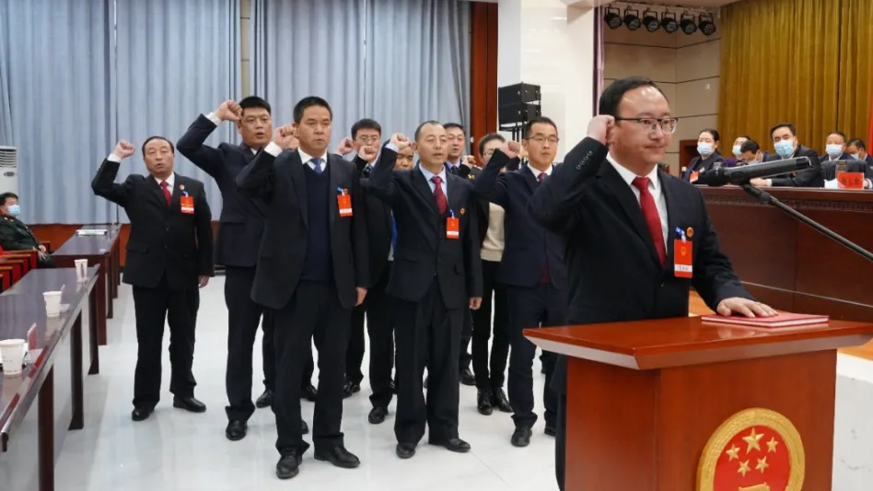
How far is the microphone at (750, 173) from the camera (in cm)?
167.6
